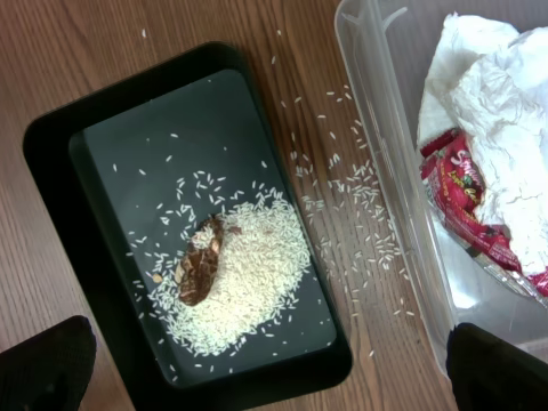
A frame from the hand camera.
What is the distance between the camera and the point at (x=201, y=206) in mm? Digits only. 310
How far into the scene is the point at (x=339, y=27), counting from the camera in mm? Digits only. 279
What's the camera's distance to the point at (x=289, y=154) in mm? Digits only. 298
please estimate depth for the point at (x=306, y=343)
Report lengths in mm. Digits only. 320
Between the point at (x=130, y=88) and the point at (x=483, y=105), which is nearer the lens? point at (x=483, y=105)
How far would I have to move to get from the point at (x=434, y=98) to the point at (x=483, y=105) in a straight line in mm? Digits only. 37
